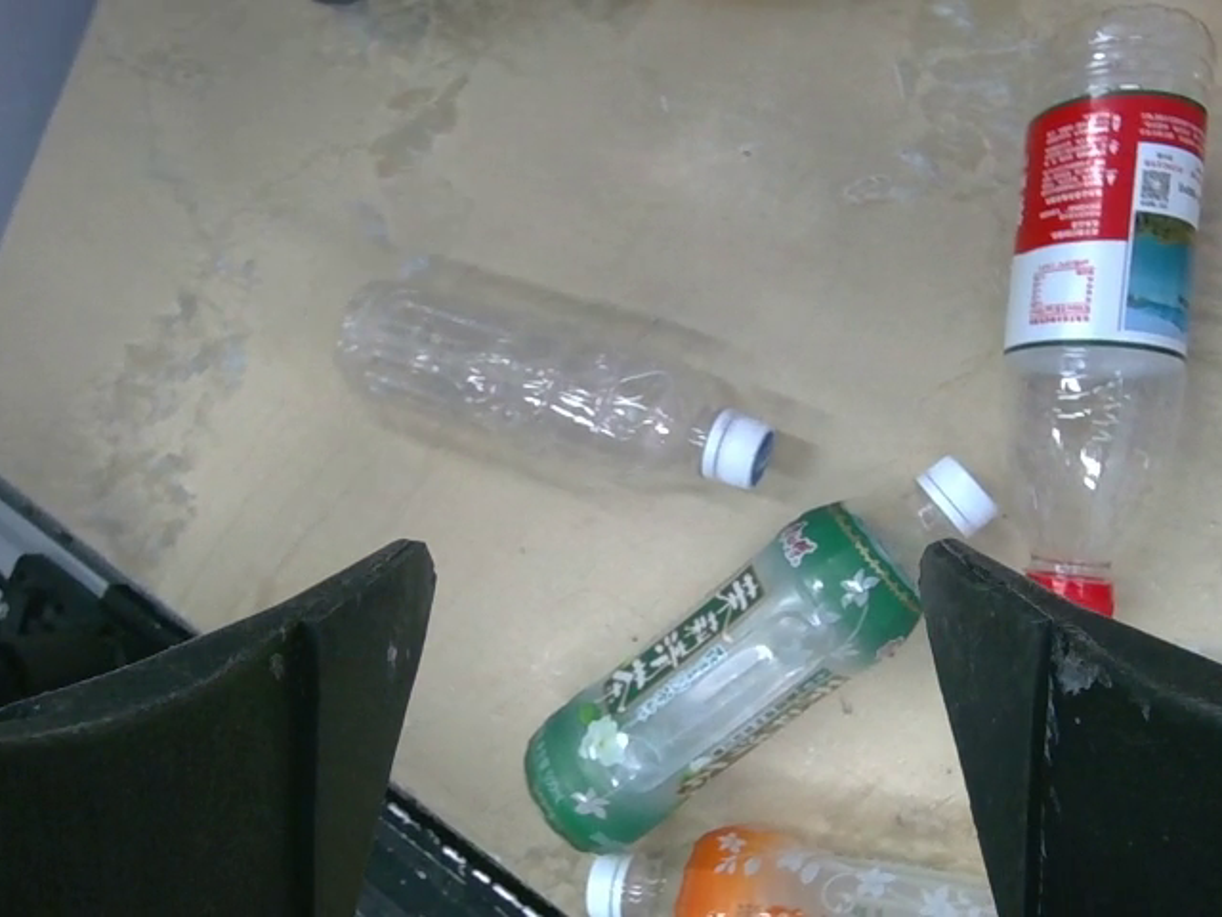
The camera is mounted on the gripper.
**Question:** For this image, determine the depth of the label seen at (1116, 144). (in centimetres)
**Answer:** 28.4

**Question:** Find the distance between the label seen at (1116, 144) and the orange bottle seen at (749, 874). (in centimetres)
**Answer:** 29.9

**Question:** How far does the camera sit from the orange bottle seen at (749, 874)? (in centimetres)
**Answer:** 31.8

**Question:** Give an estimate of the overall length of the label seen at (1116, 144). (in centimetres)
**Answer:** 8.8

